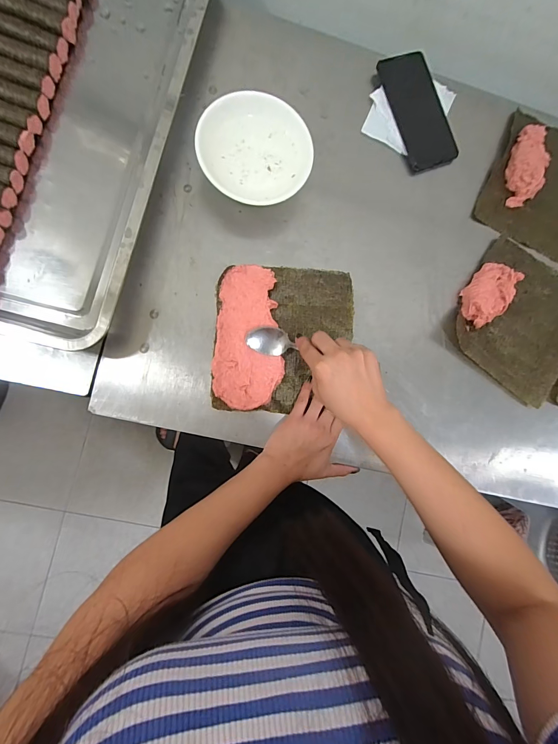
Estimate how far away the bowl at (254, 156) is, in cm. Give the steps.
Edge pixels: (194, 147), (313, 147)
True size parallel to the image plane ≈ 15.7 cm
Size in the image = 313 - 194 = 119 px
Focal length ≈ 340 px
Depth = focal length × true size / size in the image = 340 × 15.7 / 119 = 44.9 cm
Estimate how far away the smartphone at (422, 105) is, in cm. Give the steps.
Edge pixels: (396, 55), (435, 168)
True size parallel to the image plane ≈ 17.8 cm
Size in the image = √((435 - 396)² + (168 - 55)²) = 120 px
Depth = focal length × true size / size in the image = 340 × 17.8 / 120 = 50.4 cm
